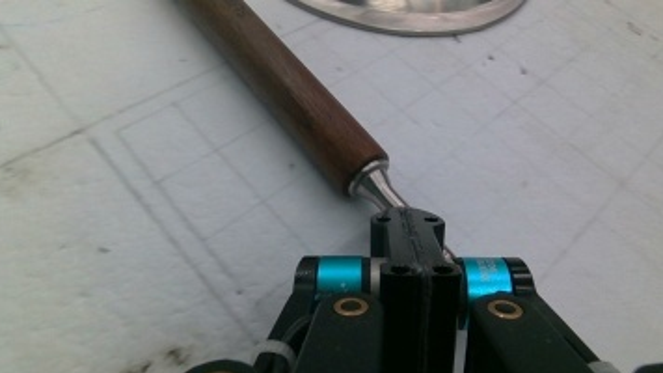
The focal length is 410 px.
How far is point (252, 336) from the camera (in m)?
0.098
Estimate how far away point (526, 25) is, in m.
0.177
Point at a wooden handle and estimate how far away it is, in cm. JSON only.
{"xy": [339, 144], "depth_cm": 10.4}
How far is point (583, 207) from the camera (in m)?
0.132
